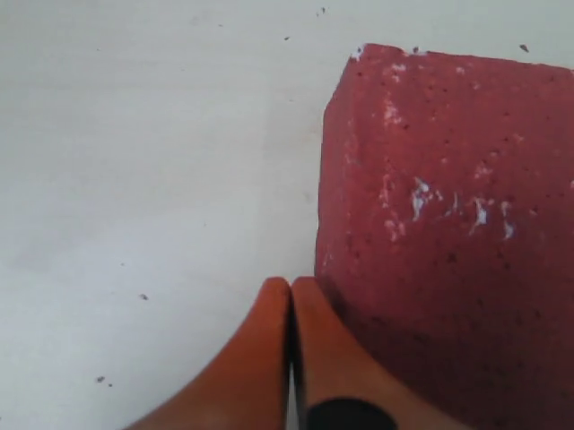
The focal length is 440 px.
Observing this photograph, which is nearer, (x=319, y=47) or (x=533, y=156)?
(x=533, y=156)

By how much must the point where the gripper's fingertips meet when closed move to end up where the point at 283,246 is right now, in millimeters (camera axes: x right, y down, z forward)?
(-2, -13, 44)

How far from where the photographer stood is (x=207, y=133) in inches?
6.74

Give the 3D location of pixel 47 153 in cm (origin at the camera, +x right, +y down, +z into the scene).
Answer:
(-8.7, -1.5, 16.3)

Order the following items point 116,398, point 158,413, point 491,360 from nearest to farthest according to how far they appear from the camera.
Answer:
point 158,413 < point 491,360 < point 116,398

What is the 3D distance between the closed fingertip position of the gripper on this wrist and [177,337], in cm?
5.4

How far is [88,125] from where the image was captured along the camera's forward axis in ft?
0.548

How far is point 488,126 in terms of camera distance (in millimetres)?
118

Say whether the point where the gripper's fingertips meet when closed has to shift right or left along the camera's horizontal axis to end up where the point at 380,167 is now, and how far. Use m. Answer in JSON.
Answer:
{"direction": "right", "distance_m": 0.023}

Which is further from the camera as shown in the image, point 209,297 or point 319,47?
point 319,47

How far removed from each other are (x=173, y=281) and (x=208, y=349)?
0.026m

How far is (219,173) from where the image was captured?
168 mm

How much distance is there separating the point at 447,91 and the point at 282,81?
0.077 metres

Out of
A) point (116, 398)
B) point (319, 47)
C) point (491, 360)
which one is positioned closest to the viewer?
point (491, 360)

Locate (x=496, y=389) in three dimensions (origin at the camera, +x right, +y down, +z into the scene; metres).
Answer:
(0.050, 0.046, 0.106)

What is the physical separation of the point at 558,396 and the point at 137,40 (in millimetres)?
180

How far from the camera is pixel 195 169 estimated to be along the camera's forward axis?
0.167m

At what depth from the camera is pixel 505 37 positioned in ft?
0.643

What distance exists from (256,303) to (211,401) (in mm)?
36

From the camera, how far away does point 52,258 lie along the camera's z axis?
15.5 centimetres

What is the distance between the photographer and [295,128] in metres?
0.176

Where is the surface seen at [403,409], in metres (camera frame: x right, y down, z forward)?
(0.016, 0.030, 0.061)

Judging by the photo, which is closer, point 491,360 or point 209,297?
point 491,360

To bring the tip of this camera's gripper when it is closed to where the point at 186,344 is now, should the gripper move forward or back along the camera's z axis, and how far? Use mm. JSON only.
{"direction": "forward", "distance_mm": 33}

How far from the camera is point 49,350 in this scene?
14.8cm

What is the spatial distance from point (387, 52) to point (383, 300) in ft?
0.220
